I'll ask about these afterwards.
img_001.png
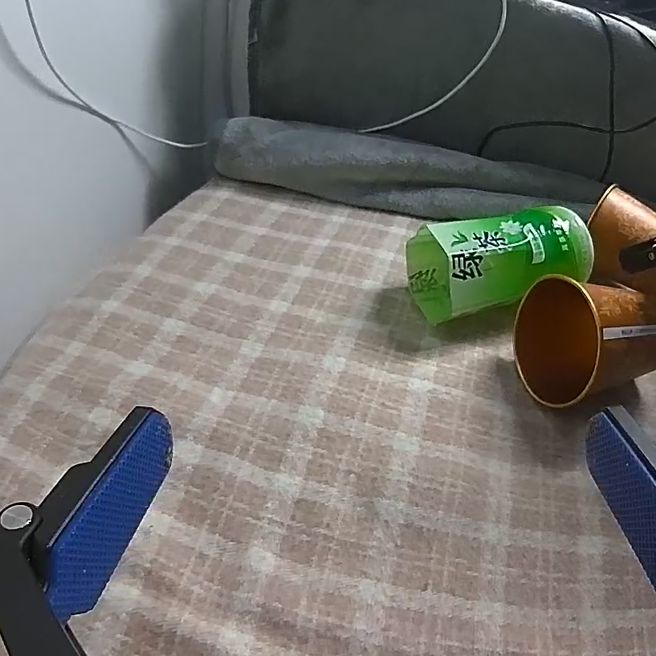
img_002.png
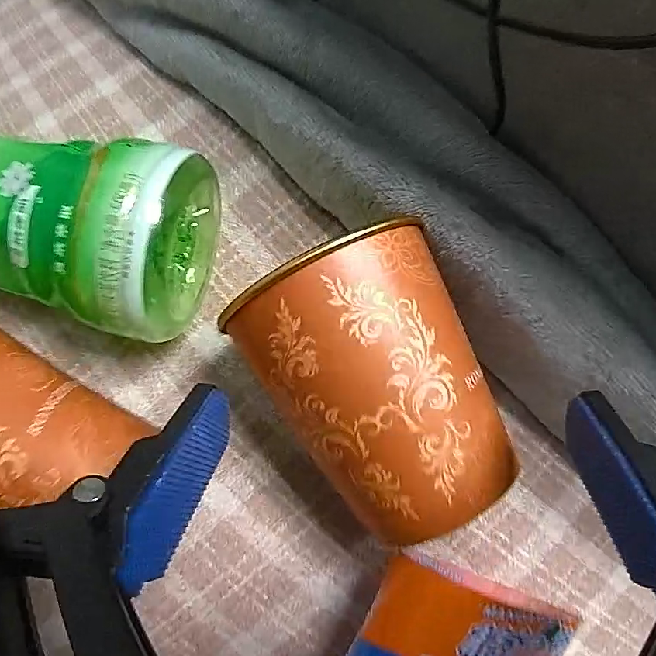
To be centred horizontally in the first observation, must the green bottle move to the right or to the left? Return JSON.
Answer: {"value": "left"}
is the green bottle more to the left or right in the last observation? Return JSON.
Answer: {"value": "left"}
